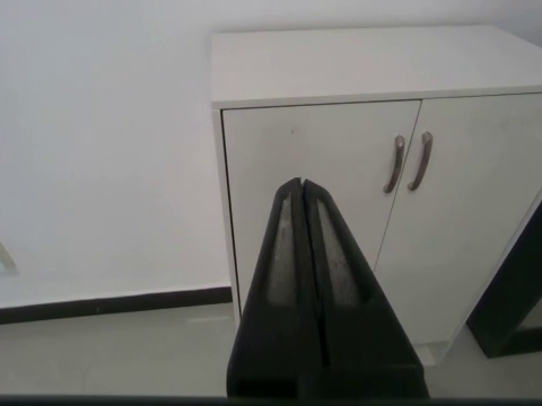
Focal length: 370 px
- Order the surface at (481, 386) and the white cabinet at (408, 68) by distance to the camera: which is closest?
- The white cabinet at (408, 68).
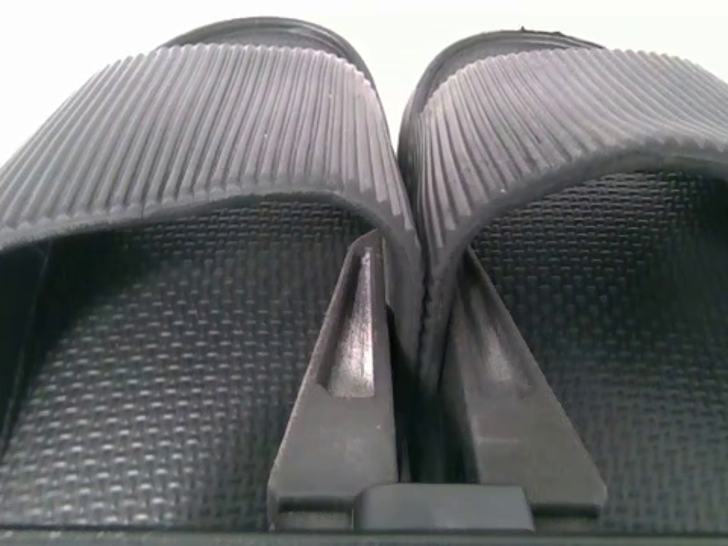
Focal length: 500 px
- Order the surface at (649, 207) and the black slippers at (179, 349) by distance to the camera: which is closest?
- The black slippers at (179, 349).
